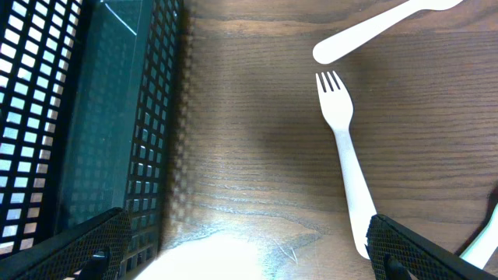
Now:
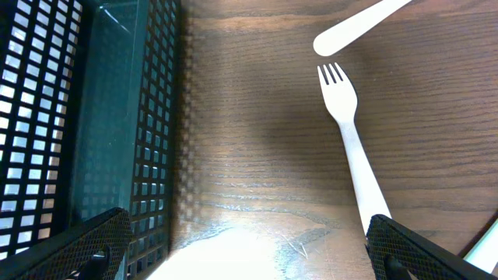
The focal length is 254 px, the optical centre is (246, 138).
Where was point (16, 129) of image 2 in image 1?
[7, 120]
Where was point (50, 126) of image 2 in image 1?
[42, 118]
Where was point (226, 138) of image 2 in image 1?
[222, 140]
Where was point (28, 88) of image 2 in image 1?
[22, 78]
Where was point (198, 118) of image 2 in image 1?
[195, 118]
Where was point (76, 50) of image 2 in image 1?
[74, 42]
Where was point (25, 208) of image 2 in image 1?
[12, 201]
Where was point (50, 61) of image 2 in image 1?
[46, 53]
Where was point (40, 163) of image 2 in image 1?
[30, 156]
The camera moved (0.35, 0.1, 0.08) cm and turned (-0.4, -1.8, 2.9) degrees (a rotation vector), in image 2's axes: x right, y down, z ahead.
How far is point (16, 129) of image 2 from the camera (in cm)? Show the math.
Match in image 1: (7, 120)
Lens distortion: small
With the camera's turn undone = (7, 120) rotated by (0.4, 1.8, -2.9) degrees = (21, 130)
Disparity in x = 21 - 16 = 5 px, too small to triangulate
Depth by eye ≈ 19.5 cm
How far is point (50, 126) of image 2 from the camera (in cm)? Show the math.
Match in image 1: (42, 118)
Lens distortion: small
With the camera's turn undone = (42, 118) rotated by (0.4, 1.8, -2.9) degrees = (54, 127)
Disparity in x = 54 - 50 = 4 px, too small to triangulate
Depth by eye ≈ 22.0 cm
